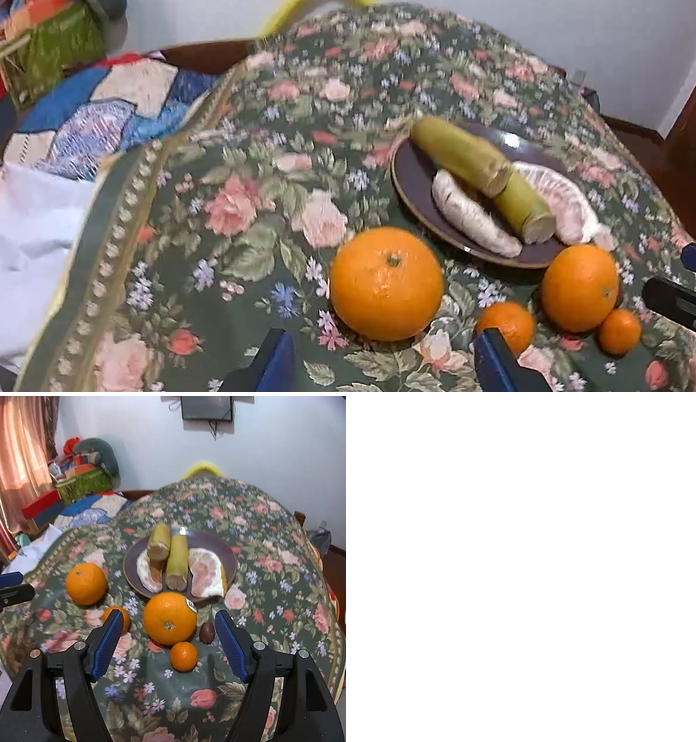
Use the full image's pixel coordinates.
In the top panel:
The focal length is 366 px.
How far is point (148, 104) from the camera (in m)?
0.647
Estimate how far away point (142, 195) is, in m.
0.276
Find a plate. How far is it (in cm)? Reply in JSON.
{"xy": [416, 174], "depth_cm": 31.5}
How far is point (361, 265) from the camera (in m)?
0.194
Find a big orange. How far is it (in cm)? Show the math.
Location: (387, 282)
Opposite edges: (356, 334), (414, 235)
Apparent span = √((414 - 356)² + (334 - 235)²) = 115 px
Real span ≈ 6.5 cm
Depth = focal length · real span / apparent span = 366 · 6.5 / 115 = 20.7 cm
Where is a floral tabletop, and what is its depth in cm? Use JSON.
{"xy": [196, 228], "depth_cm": 24.6}
